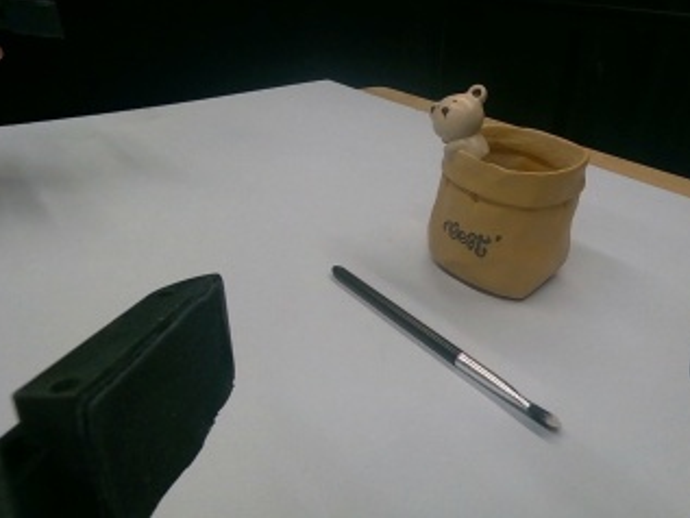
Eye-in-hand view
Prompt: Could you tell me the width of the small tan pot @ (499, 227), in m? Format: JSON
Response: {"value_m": 0.074}

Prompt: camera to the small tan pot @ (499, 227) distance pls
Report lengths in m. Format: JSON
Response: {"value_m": 0.245}

